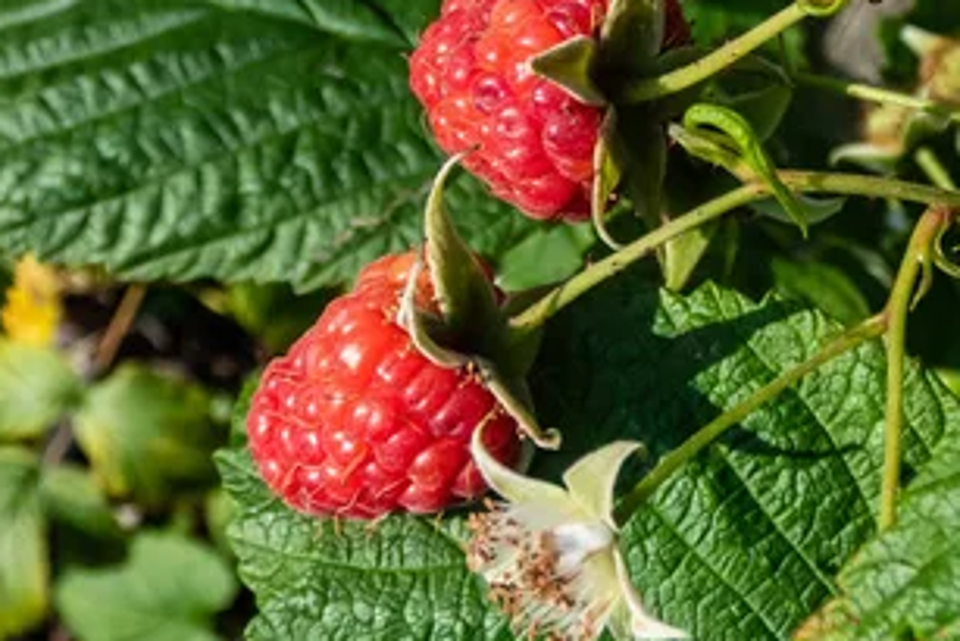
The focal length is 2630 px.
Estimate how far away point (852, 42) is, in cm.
27.5
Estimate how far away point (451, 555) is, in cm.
21.6
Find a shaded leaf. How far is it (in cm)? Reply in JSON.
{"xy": [173, 76], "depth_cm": 26.3}
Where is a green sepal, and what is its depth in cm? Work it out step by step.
Location: (470, 317)
Edge pixels: (429, 189), (539, 445)
Span in the image = sqrt((539 - 429)^2 + (445 - 189)^2) = 279 px
Physical span ≈ 2.1 cm
Distance from the camera = focal length * physical span / span in the image = 2630 * 2.1 / 279 = 19.8 cm
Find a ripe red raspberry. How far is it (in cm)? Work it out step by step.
Location: (373, 414)
Edge pixels: (273, 361), (486, 483)
Span in the image = sqrt((486 - 273)^2 + (483 - 361)^2) = 245 px
Physical span ≈ 1.9 cm
Distance from the camera = focal length * physical span / span in the image = 2630 * 1.9 / 245 = 20.4 cm
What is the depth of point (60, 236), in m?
0.256
